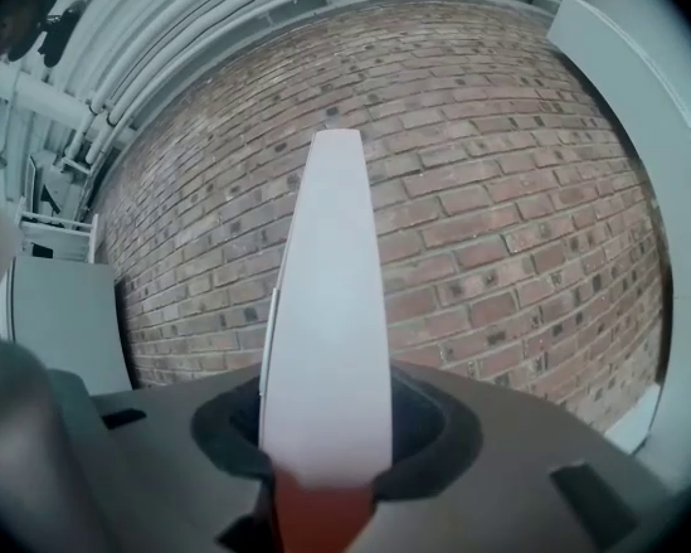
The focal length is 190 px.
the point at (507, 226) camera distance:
333mm
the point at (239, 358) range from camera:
445mm
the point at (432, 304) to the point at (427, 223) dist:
164mm
